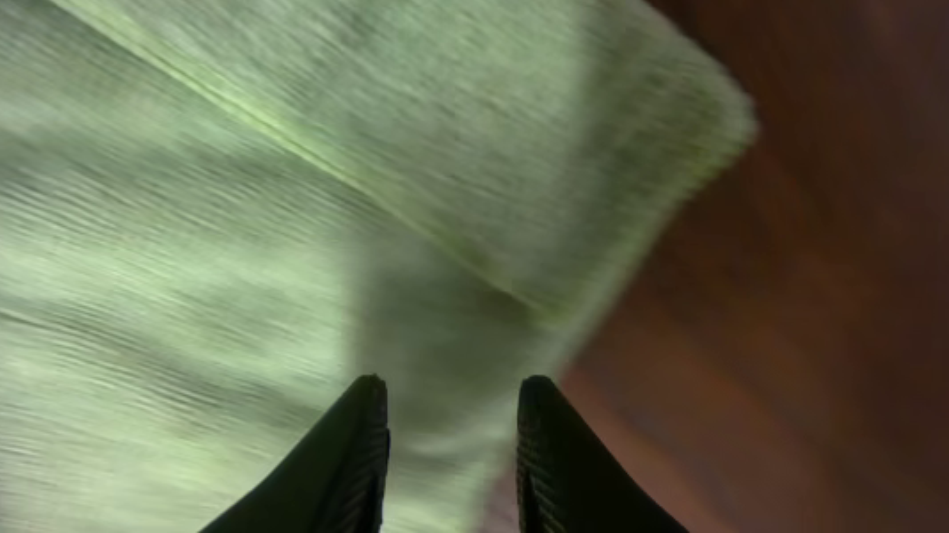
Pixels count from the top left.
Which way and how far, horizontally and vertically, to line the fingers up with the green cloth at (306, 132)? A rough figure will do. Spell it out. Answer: Left by twenty-five millimetres / up by forty-two millimetres.
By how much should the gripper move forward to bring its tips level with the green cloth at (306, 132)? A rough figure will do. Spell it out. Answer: Twenty-four millimetres.
